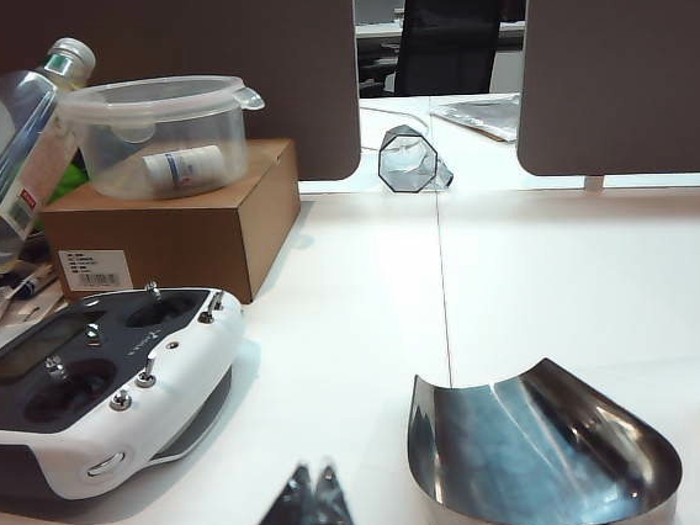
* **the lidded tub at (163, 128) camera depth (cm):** 46.4
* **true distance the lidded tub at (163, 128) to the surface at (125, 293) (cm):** 14.2
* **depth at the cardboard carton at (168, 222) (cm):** 47.0
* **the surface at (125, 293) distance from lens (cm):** 41.0
